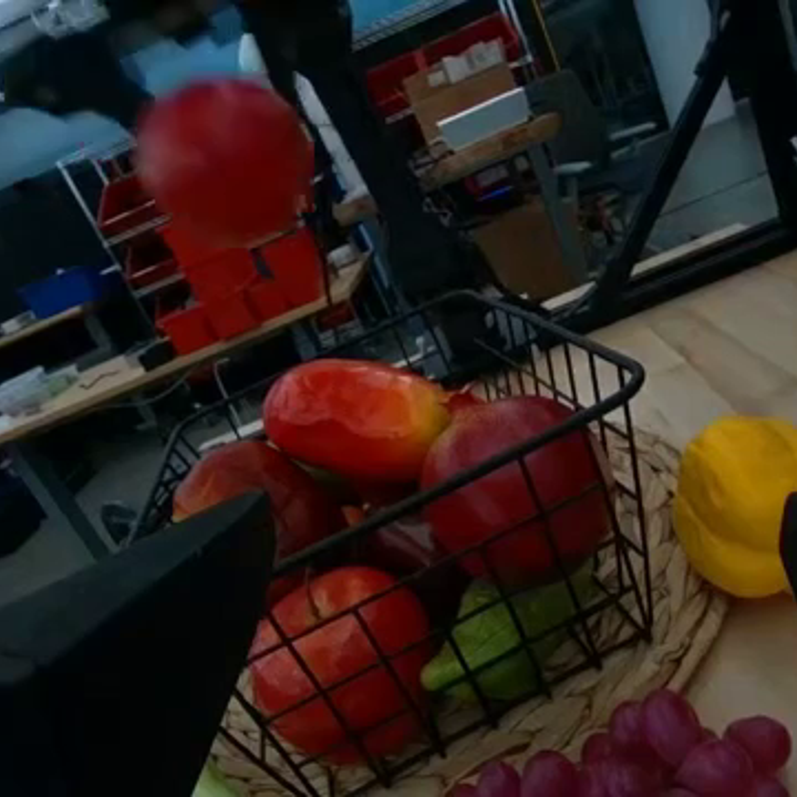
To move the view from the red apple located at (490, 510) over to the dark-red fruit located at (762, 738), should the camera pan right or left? right
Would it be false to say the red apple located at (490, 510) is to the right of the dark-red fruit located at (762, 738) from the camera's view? yes
